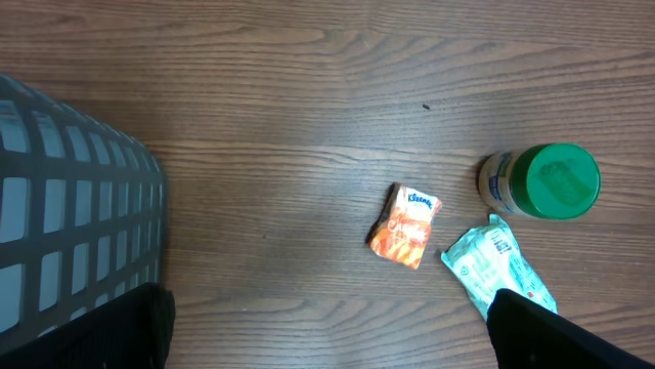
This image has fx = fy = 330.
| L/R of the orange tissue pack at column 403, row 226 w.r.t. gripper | right |
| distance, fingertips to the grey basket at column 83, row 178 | 175 mm |
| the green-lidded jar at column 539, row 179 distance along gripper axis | 180 mm |
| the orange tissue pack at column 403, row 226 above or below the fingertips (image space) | above |
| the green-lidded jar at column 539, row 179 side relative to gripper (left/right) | right |
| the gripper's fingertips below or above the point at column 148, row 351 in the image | above |
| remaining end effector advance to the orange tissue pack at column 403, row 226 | 204 mm |
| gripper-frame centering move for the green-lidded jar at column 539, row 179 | 177 mm to the right and 45 mm down |
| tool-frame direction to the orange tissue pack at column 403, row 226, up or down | down |
